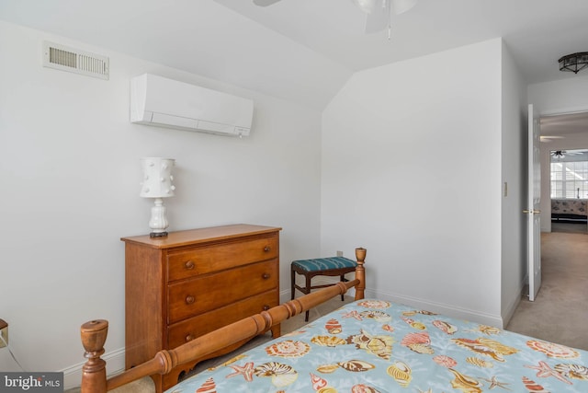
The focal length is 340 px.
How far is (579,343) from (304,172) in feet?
9.29

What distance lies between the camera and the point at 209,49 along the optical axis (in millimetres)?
2602

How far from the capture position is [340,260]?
3.46 meters

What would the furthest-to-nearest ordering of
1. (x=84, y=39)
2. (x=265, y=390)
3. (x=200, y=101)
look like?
(x=200, y=101)
(x=84, y=39)
(x=265, y=390)

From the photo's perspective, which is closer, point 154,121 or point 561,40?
point 154,121

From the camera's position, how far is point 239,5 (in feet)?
7.69

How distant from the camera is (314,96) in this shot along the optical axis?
3.76m

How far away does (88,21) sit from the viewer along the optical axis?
2.00 m

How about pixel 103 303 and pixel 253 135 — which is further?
pixel 253 135

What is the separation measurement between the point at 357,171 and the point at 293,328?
1.81 m

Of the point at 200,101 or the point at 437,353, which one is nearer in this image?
the point at 437,353

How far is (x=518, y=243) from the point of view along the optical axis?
3.70 meters

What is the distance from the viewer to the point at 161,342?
6.59 ft

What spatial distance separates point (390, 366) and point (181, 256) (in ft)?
4.56

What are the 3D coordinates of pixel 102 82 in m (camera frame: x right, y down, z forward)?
(-1.24, -0.74, 2.20)

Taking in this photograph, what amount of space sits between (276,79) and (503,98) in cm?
204

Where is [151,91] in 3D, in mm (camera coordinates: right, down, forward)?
(-934, -685, 2221)

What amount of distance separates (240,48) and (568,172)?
12882 millimetres

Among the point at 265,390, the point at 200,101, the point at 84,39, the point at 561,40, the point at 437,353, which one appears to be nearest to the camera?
the point at 265,390

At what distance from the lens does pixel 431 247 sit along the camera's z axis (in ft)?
10.9

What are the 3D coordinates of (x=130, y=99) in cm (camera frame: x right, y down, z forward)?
(-112, -66, 232)

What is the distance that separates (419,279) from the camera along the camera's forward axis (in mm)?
3393

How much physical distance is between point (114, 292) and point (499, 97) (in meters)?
3.38
